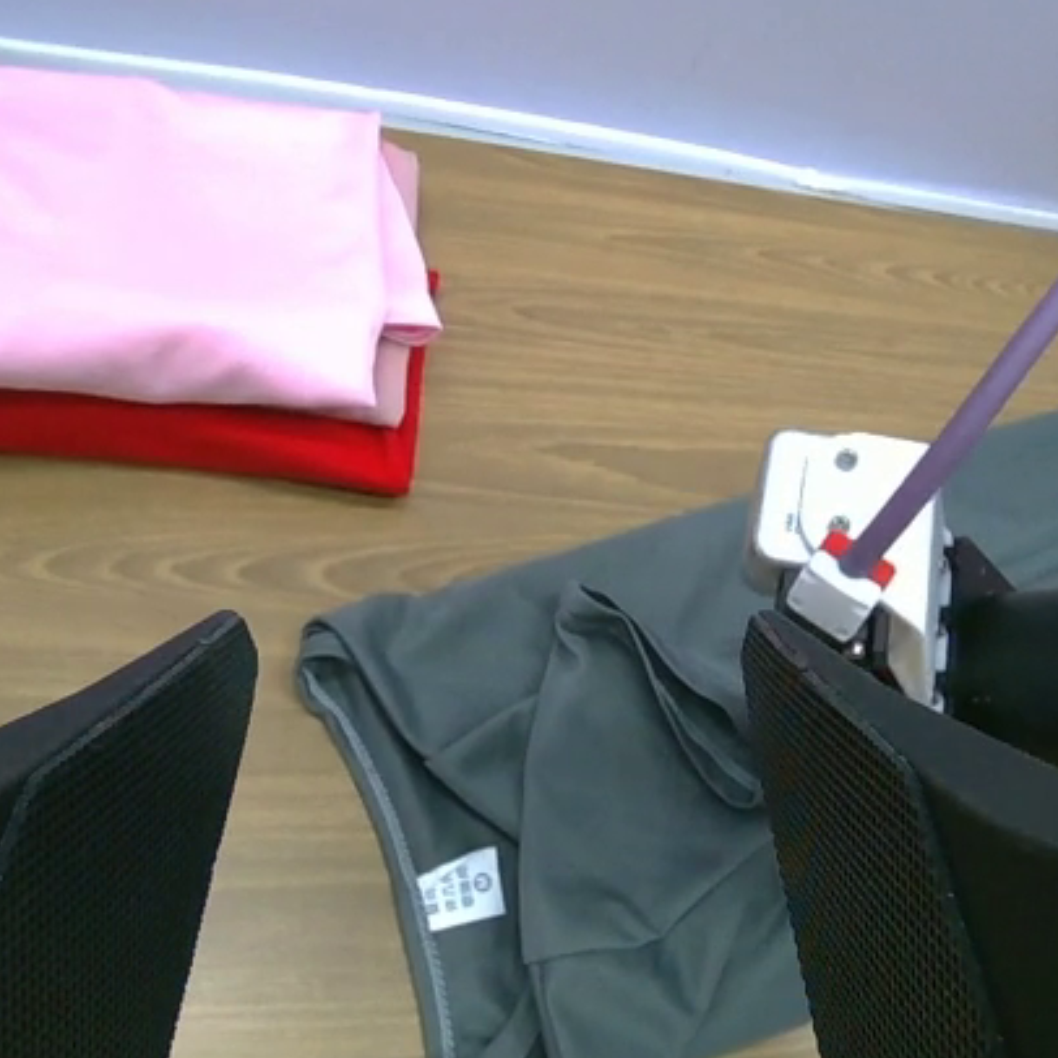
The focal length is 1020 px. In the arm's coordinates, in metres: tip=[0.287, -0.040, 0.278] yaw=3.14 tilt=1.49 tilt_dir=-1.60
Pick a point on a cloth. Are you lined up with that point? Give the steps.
Cloth: at (131, 238)
Going straight down, the gripper lands at: (341, 980)
Offset right in the image ≈ -0.122 m
Offset up in the image ≈ 0.272 m
Image right, in the arm's axes = (cos(yaw), sin(yaw)) = (cos(3.14), sin(3.14)) = (-1.000, 0.002)
Image up, in the arm's axes = (-sin(yaw), cos(yaw)) = (-0.002, -1.000)
Move = offset right × image right + offset up × image up = -0.122 × (-1.000, 0.002) + 0.272 × (-0.002, -1.000) = (0.121, -0.272) m
Target = tip + move = (0.287, -0.040) + (0.121, -0.272) = (0.408, -0.312) m
Distance to move = √(0.121² + (-0.272)²) = 0.298 m
Lined up (within 0.02 m)? 0.298 ≥ 0.02, so no
